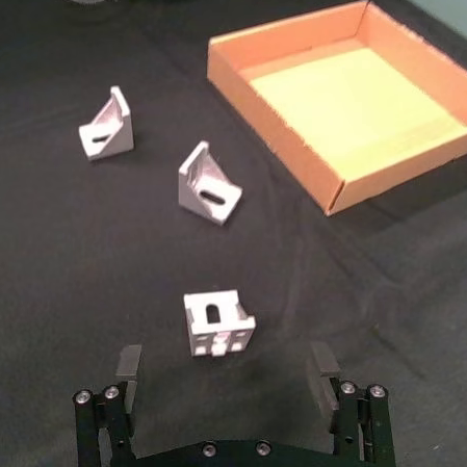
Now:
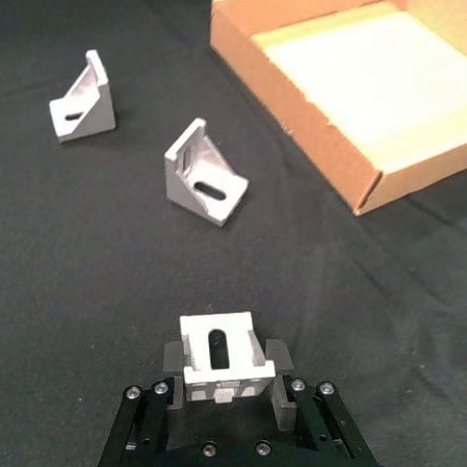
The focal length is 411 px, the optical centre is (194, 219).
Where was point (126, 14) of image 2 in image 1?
[135, 51]
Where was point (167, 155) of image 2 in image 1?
[181, 170]
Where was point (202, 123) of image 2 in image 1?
[206, 145]
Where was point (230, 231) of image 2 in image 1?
[229, 228]
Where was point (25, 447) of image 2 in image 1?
[82, 389]
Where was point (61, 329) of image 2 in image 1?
[102, 304]
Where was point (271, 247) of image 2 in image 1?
[262, 240]
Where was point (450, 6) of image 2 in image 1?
[403, 45]
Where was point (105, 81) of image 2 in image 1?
[127, 112]
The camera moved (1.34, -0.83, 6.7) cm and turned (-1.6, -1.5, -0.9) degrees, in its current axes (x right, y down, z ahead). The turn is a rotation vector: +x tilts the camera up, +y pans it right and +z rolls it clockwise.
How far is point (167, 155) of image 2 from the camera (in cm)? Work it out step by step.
Same point in image 1: (181, 170)
Lens distortion: small
Corrected for the turn = (181, 170) rotated by (1.6, 1.5, 0.9) degrees = (193, 158)
Disparity in x = 193 - 167 = 26 px
Pixels from centre = 193 - 194 = -1 px
Depth = (focal length * move right - pixels from centre * move ahead) / disparity = (411 * 1.34 - (-1) * 6.7) / 26 = (550.74 - (-6.7)) / 26 = 557.44 / 26 = 21.4 cm
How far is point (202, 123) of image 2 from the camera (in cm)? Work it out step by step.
Same point in image 1: (206, 145)
Lens distortion: small
Corrected for the turn = (206, 145) rotated by (1.6, 1.5, 0.9) degrees = (218, 133)
Disparity in x = 218 - 202 = 16 px
Pixels from centre = 218 - 194 = 24 px
Depth = (focal length * move right - pixels from centre * move ahead) / disparity = (411 * 1.34 - 24 * 6.7) / 16 = (550.74 - 160.8) / 16 = 389.94 / 16 = 24.4 cm
